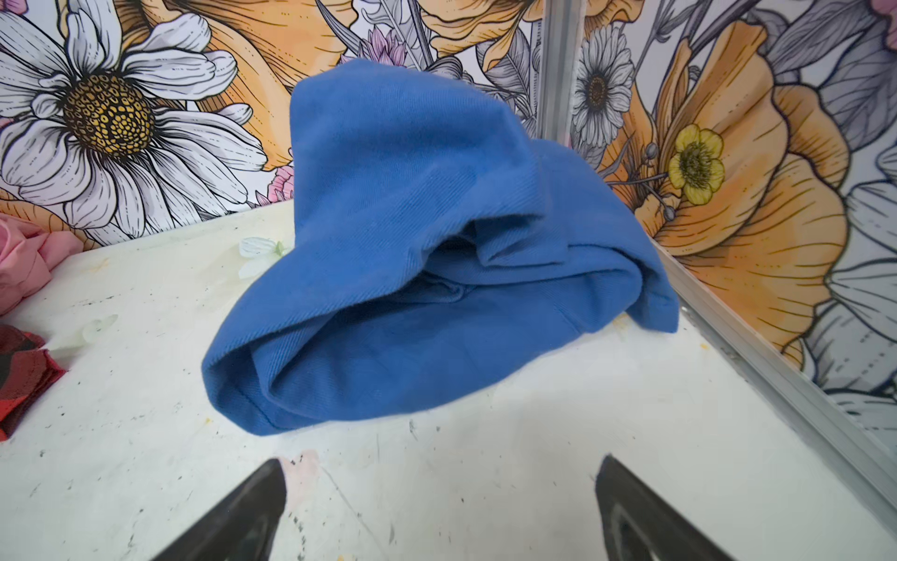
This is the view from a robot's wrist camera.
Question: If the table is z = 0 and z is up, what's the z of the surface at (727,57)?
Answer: 0.114 m.

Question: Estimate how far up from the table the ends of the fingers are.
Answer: 0.095 m.

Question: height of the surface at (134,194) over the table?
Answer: 0.040 m.

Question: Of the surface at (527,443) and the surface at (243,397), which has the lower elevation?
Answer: The surface at (527,443).

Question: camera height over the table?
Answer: 0.197 m.

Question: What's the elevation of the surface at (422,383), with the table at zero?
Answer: 0.028 m.

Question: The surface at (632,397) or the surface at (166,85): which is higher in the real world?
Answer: The surface at (166,85).

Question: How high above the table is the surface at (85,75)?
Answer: 0.166 m.

